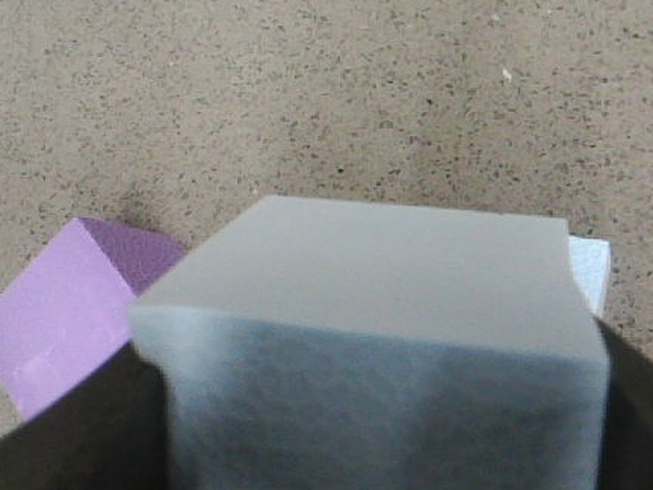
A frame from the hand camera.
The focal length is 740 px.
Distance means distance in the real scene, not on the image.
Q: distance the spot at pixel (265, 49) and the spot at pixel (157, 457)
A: 25.6 cm
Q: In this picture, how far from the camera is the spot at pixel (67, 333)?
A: 26.7 cm
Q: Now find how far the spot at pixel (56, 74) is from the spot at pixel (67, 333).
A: 15.6 cm
